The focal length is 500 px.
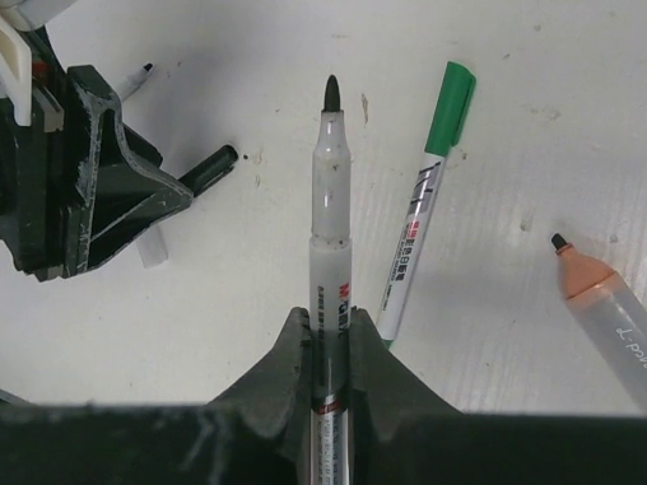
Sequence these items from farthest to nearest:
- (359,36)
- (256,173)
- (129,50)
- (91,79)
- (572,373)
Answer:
(129,50) > (256,173) > (359,36) > (572,373) > (91,79)

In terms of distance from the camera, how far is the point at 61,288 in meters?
0.358

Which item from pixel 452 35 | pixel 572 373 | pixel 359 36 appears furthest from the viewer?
pixel 359 36

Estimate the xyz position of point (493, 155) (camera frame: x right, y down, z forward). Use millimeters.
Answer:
(78, -40, 227)

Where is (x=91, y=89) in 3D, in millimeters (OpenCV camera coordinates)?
(-82, -54, 180)

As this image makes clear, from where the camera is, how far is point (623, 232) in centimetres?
20.5

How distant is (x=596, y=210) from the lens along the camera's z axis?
0.686 feet

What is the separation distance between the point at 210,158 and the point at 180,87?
0.183ft

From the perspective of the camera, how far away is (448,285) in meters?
0.237

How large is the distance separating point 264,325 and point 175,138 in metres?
0.127

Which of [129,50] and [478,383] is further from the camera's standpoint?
[129,50]

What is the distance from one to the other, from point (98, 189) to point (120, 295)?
5.00 inches

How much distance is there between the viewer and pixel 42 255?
21.7 cm

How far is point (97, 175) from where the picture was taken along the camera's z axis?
220mm

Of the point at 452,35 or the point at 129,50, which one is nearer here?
the point at 452,35

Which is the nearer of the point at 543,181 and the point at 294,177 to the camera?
the point at 543,181

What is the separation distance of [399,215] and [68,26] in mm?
270

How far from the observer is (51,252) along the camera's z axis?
0.221 meters

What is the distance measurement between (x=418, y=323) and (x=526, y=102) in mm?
115

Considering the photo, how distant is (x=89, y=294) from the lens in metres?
0.346

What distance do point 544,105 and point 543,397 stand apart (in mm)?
132

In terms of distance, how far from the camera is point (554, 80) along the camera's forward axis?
0.708ft

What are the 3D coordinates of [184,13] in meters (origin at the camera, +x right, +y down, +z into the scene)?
(-0.083, -0.137, 0.303)
